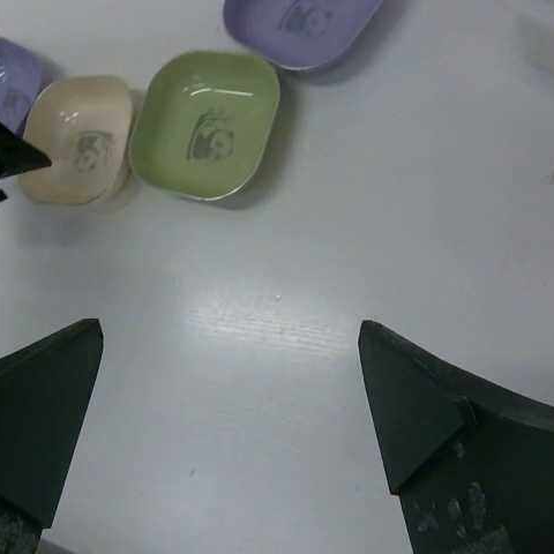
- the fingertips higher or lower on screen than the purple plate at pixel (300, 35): lower
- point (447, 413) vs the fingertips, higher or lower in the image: lower
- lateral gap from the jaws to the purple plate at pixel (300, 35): right: 6 centimeters
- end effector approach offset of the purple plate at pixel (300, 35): 38 centimeters
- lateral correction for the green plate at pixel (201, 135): left
